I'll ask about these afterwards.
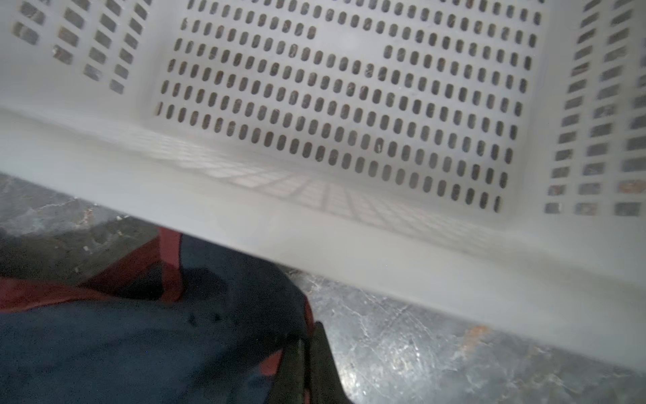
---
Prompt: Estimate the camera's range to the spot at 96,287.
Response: roughly 160 mm

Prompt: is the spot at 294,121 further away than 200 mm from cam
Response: no

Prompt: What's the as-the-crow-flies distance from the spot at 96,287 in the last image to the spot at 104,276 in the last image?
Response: roughly 8 mm

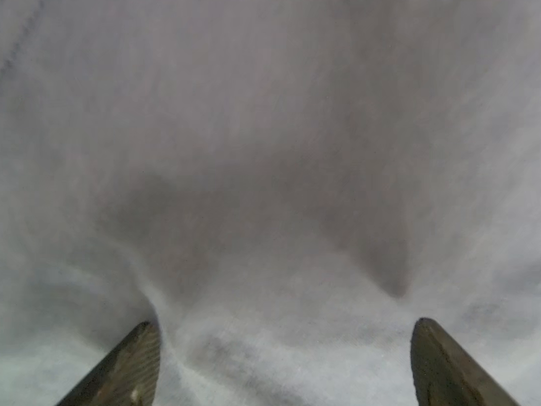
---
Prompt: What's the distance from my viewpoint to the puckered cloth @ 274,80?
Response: roughly 85 mm

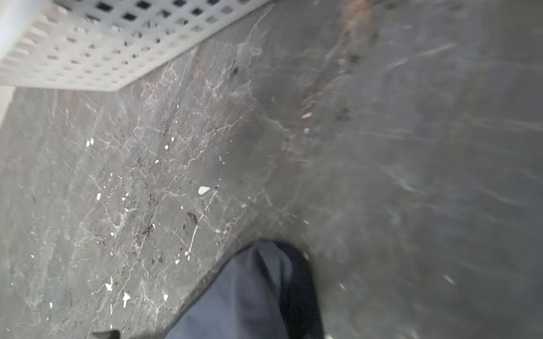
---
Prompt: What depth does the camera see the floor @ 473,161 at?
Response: roughly 122 mm

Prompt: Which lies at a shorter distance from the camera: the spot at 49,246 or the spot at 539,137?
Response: the spot at 539,137

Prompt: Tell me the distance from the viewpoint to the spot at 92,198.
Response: roughly 226 mm

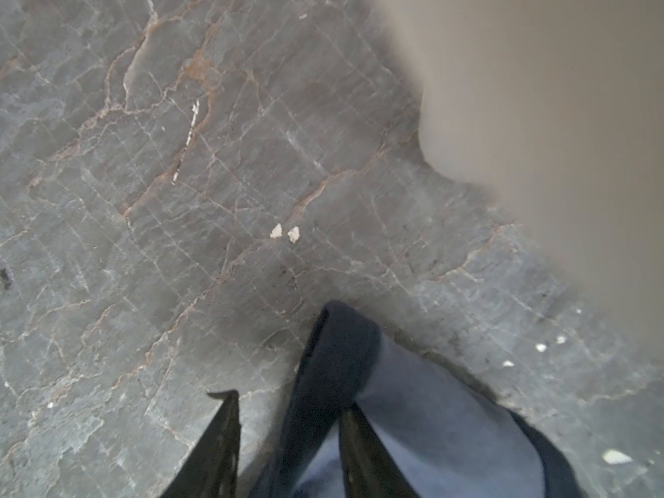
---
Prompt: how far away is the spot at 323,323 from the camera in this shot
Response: roughly 112 mm

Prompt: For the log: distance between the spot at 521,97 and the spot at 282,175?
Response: roughly 94 mm

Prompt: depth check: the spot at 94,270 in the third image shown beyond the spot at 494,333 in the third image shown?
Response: yes

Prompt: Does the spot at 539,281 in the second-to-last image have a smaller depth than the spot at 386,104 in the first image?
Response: yes

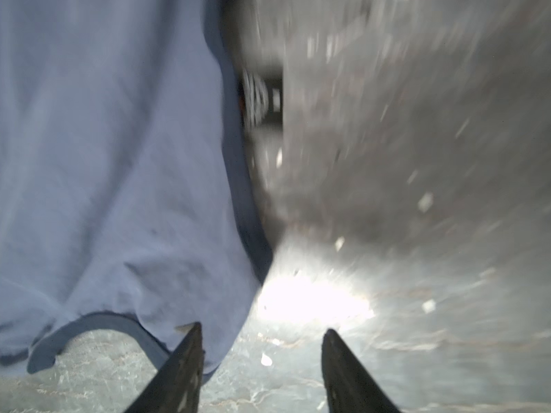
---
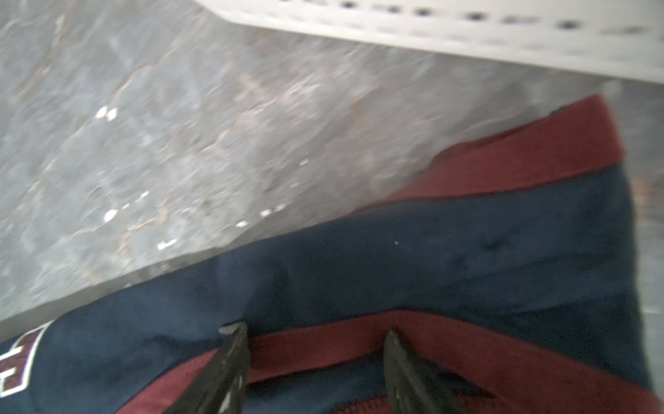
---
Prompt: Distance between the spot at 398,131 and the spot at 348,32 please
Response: roughly 45 mm

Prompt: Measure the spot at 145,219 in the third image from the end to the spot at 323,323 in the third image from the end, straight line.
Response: roughly 86 mm

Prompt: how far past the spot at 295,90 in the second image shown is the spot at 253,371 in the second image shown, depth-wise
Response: roughly 33 mm

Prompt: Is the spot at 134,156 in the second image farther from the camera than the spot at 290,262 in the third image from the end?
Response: no

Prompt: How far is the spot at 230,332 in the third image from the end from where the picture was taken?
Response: roughly 113 mm

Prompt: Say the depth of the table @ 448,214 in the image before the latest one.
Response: roughly 128 mm

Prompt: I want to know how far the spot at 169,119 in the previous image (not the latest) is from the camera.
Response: roughly 141 mm

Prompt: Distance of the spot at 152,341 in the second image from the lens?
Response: roughly 101 mm

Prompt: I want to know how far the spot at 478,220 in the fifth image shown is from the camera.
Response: roughly 126 mm

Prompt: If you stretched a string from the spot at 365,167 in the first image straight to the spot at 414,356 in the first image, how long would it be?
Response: roughly 124 mm

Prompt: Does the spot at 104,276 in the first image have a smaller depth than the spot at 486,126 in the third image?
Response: no

